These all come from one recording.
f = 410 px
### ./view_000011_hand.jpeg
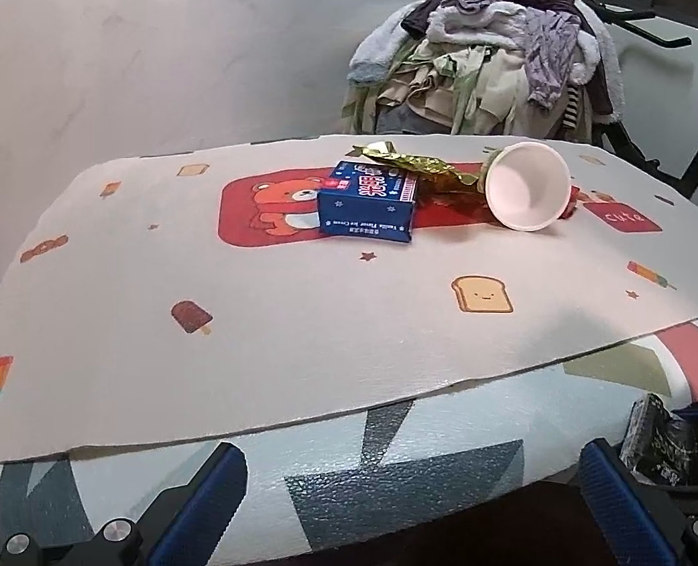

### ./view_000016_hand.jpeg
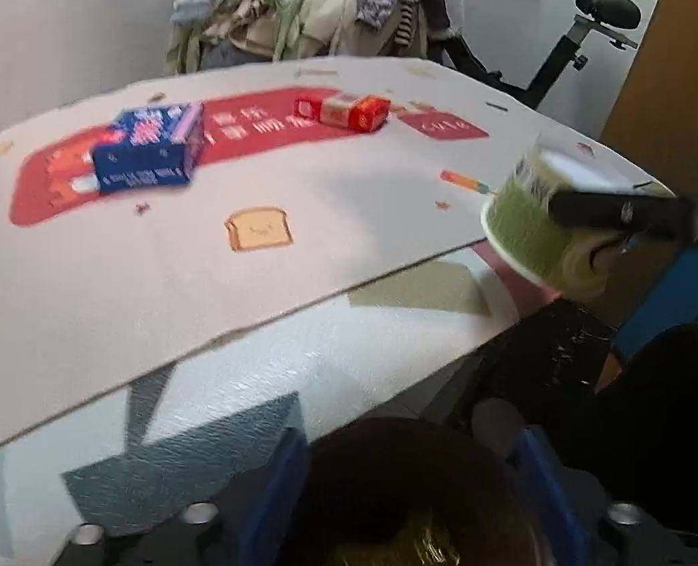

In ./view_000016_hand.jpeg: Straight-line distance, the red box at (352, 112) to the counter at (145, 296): 28cm.
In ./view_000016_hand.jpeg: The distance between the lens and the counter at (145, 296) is 21cm.
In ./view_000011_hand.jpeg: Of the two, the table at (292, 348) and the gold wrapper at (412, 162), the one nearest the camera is the table.
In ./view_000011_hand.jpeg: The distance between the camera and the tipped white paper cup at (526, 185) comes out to 38cm.
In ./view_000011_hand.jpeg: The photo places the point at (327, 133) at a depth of 130cm.
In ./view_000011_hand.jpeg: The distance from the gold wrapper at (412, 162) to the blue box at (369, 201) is 6cm.
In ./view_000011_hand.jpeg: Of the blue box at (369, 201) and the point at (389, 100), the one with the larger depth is the point at (389, 100).
